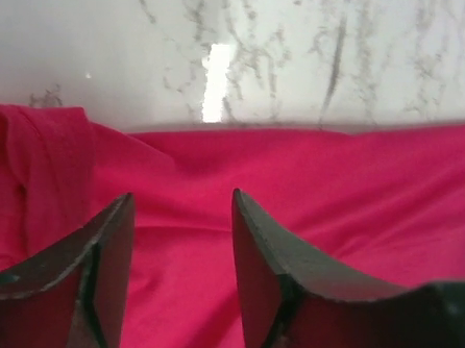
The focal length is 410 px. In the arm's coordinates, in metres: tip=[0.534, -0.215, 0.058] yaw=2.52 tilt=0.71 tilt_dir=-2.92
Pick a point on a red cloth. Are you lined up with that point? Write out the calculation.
Red cloth: at (410, 205)
Going straight down, the gripper lands at: (145, 171)
Error right in the image ≈ 0.217 m
Error up in the image ≈ -0.081 m
Image right, in the arm's axes = (cos(yaw), sin(yaw)) = (cos(2.52), sin(2.52)) = (-0.813, 0.582)
Image up, in the arm's axes = (-sin(yaw), cos(yaw)) = (-0.582, -0.813)
Move = error right · image right + error up · image up = 0.217 · (-0.813, 0.582) + (-0.081) · (-0.582, -0.813) = (-0.129, 0.192) m
New position = tip + move = (0.534, -0.215) + (-0.129, 0.192) = (0.405, -0.023) m
Distance to move = √((-0.129)² + 0.192²) = 0.231 m
Lined up (within 0.02 m)? 0.231 ≥ 0.02, so no
